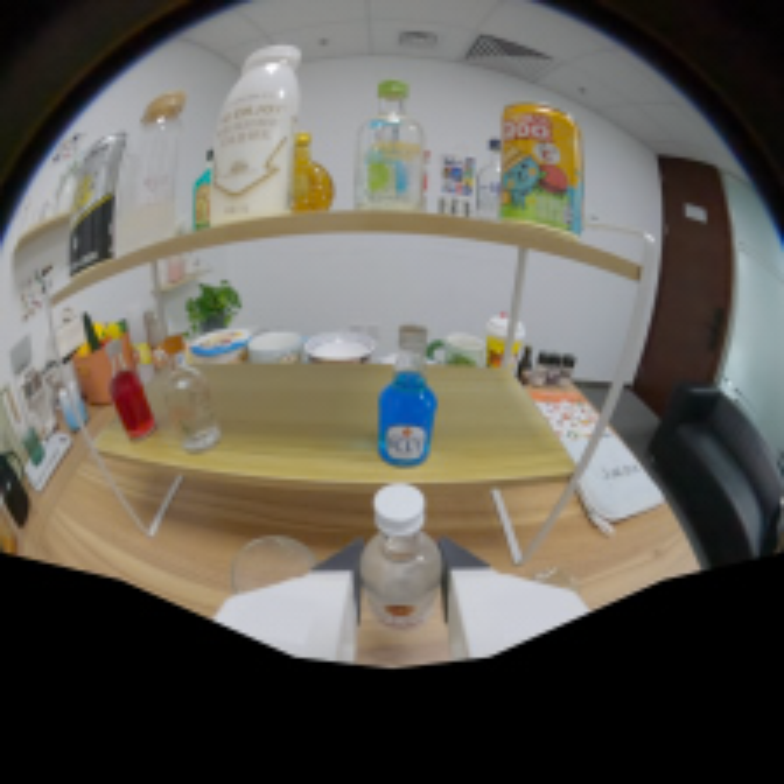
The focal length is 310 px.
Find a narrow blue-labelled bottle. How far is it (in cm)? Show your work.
Position in the image: (407, 407)
Edge pixels: (383, 395), (432, 395)
Apparent size = 432 - 383 = 49 px
True size: about 3.2 cm
Distance from the camera = focal length * true size / apparent size = 310 * 3.2 / 49 = 20.2 cm
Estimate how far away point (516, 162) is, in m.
0.13
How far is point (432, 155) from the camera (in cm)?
144.8
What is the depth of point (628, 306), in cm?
193.4
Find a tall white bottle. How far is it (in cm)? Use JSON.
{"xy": [260, 162], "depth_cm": 11.7}
